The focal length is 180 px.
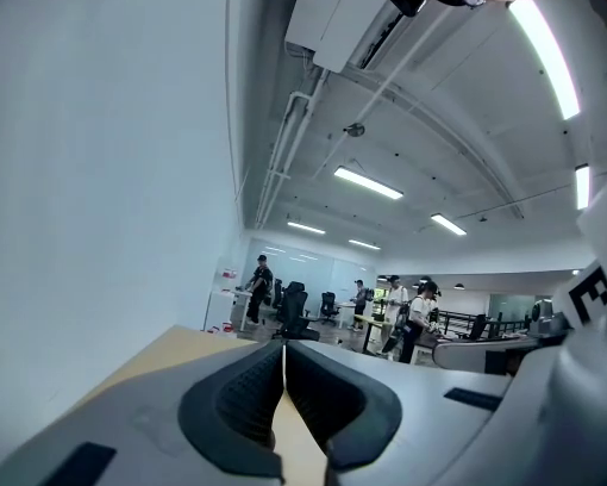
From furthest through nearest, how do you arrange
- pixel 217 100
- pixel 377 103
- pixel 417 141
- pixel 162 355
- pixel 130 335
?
pixel 417 141 > pixel 377 103 > pixel 217 100 > pixel 162 355 > pixel 130 335

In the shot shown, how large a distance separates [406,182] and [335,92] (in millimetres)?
2265

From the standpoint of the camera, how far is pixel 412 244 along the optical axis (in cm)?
516.0

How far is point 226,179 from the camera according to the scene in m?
1.417

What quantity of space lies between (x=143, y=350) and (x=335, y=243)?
4.476 meters

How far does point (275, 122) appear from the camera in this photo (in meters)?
2.339

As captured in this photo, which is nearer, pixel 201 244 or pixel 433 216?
pixel 201 244

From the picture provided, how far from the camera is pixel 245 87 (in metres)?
1.043

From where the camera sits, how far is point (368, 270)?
188.95 inches

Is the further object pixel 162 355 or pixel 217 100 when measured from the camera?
pixel 217 100

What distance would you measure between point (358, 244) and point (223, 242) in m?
3.749

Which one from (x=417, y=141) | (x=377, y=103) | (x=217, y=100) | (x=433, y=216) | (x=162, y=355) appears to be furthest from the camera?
(x=433, y=216)

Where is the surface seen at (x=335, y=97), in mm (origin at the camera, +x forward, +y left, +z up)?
(1902, -437, 1795)

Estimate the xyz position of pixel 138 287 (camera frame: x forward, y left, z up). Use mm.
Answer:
(433, 538, -144)

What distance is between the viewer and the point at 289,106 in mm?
1402

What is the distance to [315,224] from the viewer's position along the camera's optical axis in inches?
182.83

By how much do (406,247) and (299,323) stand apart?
4.332 meters

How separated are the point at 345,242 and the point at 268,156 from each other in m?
2.876

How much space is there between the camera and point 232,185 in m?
1.754

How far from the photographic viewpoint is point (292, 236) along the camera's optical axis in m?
4.444

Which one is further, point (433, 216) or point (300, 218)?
point (300, 218)

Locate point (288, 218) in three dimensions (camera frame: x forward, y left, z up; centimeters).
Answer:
(449.9, 36.8, 61.9)

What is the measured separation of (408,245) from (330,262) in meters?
2.598
